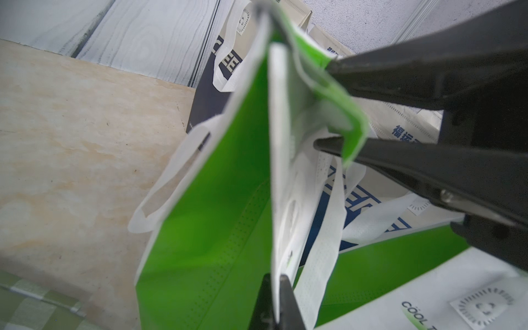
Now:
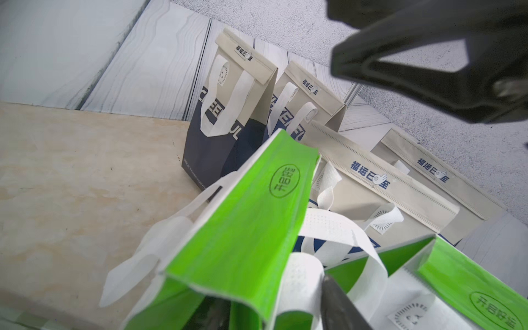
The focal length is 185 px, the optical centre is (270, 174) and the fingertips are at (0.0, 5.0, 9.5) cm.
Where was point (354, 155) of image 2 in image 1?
[398, 118]
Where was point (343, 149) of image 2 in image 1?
[386, 110]
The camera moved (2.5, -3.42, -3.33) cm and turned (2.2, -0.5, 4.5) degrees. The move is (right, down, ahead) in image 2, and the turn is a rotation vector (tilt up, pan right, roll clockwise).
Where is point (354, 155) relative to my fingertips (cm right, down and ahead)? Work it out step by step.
Same point in image 1: (398, 118)
Lens distortion: small
Corrected for the turn = (398, 118) rotated by (-2.2, 0.5, -4.5) degrees = (394, 116)
Disparity in x = 394 - 354 = 40 px
Pixels from centre = 394 - 270 = 124 px
Depth = (focal length * move right - pixels from centre * move ahead) / disparity = (185 * 2.5 - 124 * (-3.33)) / 40 = (462.5 - (-412.92)) / 40 = 875.42 / 40 = 21.9 cm
Right of the camera ~ 9.9 cm
Down from the camera ~ -2.1 cm
Offset = (right, down, depth) - fingertips = (9.9, -2.1, 21.9) - (0.0, 5.0, 9.5) = (9.9, -7.1, 12.4) cm
Between the fingers? no
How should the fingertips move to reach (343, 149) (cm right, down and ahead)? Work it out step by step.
Same point in image 1: (386, 110)
Lens distortion: small
Corrected for the turn = (386, 110) rotated by (-2.2, 0.5, -4.5) degrees = (382, 109)
Disparity in y = 109 - 149 = -40 px
Pixels from centre = 109 - 174 = -65 px
Depth = (focal length * move down - pixels from centre * move ahead) / disparity = (185 * (-3.42) - (-65) * (-3.33)) / (-40) = (-632.7 - 216.45) / (-40) = -849.15 / (-40) = 21.2 cm
Right of the camera ~ 8.3 cm
Down from the camera ~ -2.7 cm
Offset = (right, down, depth) - fingertips = (8.3, -2.7, 21.2) - (0.0, 5.0, 9.5) = (8.3, -7.7, 11.7) cm
Between the fingers? no
